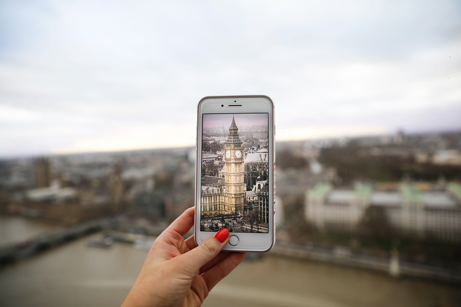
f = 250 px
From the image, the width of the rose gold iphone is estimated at 8.1 centimeters.
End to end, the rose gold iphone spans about 15.8 centimeters.
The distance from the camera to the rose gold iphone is 26.1 centimeters.
